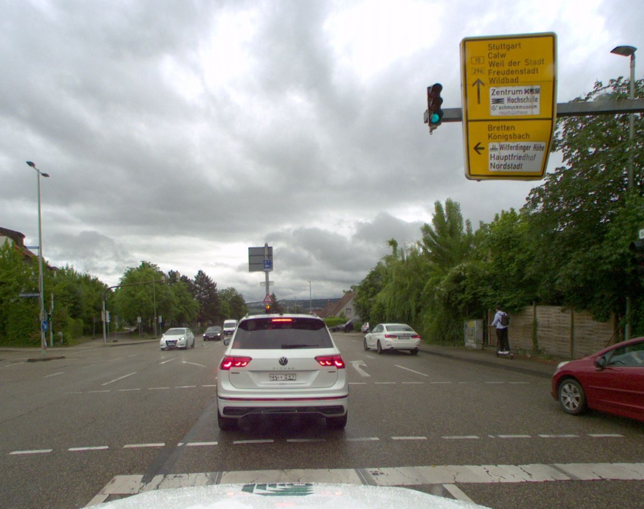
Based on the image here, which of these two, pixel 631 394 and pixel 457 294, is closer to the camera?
pixel 631 394

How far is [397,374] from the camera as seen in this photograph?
476 inches

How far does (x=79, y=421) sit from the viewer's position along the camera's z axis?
638 cm

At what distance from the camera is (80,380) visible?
12.0 m

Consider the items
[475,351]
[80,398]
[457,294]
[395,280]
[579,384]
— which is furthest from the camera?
[395,280]

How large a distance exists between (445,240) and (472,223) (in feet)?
5.87

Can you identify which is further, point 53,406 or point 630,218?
point 630,218

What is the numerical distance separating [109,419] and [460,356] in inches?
587

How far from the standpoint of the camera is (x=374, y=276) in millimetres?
49157

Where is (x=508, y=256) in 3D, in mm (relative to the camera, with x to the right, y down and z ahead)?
(7471, 200, 18935)

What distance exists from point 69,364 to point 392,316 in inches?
1147

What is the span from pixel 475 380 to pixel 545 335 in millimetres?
7028

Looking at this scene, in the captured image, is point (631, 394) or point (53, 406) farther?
point (53, 406)

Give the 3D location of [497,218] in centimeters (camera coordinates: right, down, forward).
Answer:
(1015, -187, 2757)

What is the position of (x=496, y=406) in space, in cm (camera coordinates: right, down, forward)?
(305, 269, 777)

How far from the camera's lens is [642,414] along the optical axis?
6.15 meters

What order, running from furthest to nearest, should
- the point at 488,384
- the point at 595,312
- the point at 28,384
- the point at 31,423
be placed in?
the point at 595,312
the point at 28,384
the point at 488,384
the point at 31,423

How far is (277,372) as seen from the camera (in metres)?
5.30

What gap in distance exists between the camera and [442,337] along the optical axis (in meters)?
24.6

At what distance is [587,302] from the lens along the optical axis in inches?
582

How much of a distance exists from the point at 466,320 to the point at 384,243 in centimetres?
2105

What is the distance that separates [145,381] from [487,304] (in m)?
15.2

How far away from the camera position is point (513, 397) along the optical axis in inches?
345
